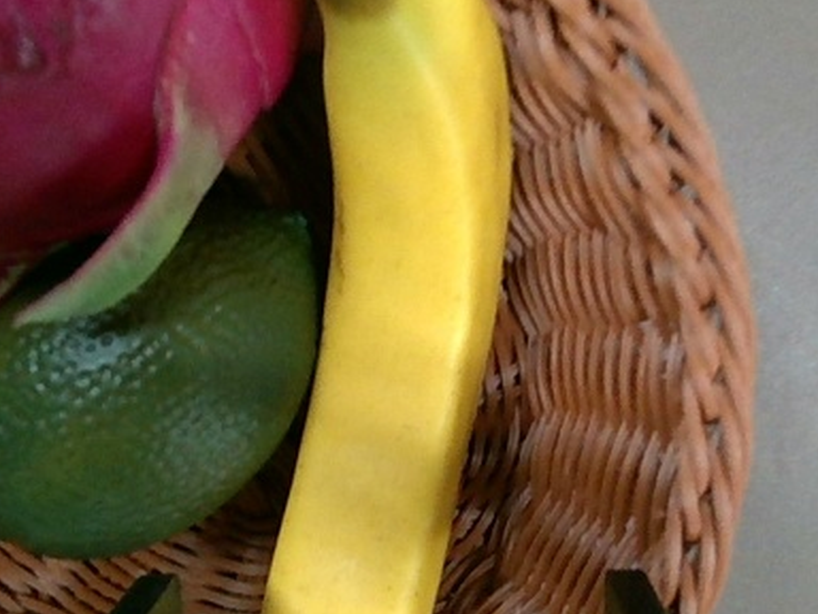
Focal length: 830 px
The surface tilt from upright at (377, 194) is 60°.
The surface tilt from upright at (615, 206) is 32°.
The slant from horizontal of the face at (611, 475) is 65°.
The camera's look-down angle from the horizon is 81°.
